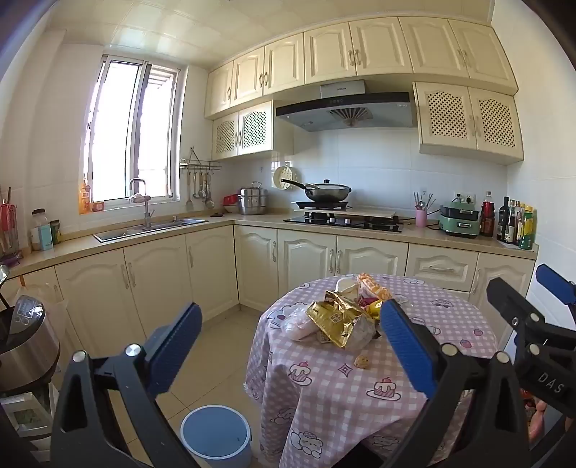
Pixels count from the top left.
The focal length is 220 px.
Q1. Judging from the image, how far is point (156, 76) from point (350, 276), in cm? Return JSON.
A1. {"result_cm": 235.8}

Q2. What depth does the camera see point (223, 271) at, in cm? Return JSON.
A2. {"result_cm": 160.0}

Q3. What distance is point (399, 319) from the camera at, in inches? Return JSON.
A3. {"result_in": 3.6}

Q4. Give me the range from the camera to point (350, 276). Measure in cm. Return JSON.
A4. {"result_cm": 72.7}

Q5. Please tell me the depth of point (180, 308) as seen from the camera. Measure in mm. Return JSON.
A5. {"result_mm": 1278}

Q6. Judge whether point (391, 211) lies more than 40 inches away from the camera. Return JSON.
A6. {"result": true}

